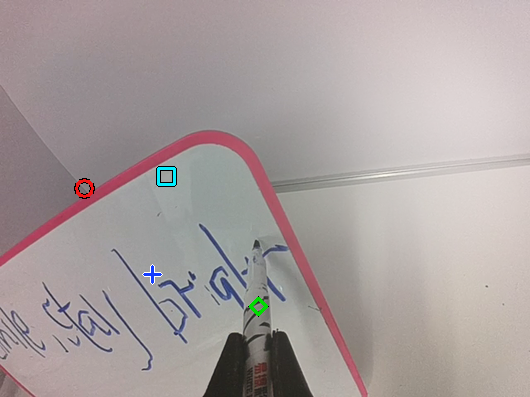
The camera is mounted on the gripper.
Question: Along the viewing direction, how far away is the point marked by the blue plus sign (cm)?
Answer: 15.5

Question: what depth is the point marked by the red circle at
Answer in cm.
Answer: 77.2

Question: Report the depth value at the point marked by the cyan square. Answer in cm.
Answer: 13.7

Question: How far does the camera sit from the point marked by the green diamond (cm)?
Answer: 10.1

